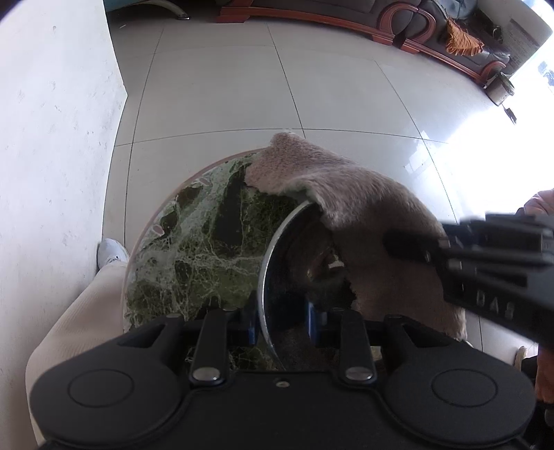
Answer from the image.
What's the camera's distance to point x=403, y=265? 17.7 cm.
Camera distance of point x=350, y=92? 127.2 cm.
Say whether point x=402, y=372 is located less than 11 cm from the camera that shot this. True or false? True.
